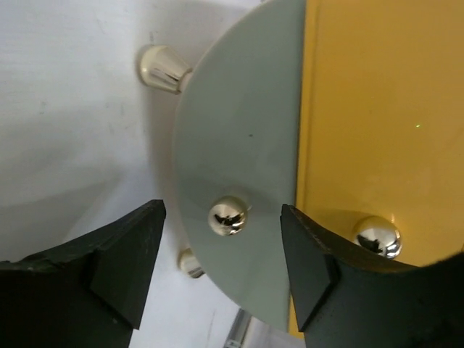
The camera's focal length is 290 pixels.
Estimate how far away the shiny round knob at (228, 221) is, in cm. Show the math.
Actual size ≈ 2.2 cm
Edge pixels: (228, 196), (228, 235)
Apparent size = 235 - 196 = 39 px
Depth = focal length × actual size / apparent size = 290 × 2.2 / 39 = 16.4 cm
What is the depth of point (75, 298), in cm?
6.8
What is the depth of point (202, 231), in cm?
18.7
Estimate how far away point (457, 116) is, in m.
0.112
